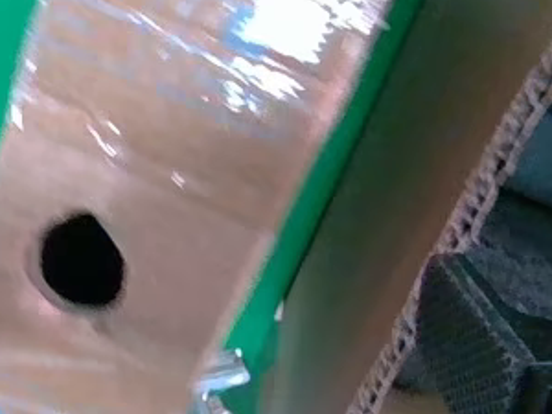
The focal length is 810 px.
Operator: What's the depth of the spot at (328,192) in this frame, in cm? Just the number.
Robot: 38.2
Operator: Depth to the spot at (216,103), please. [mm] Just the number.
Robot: 131
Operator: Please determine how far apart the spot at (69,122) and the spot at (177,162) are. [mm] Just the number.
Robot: 20
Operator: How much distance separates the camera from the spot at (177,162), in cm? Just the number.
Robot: 13.5
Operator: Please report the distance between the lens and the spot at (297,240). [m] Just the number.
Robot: 0.392
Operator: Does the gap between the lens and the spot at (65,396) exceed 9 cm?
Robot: Yes
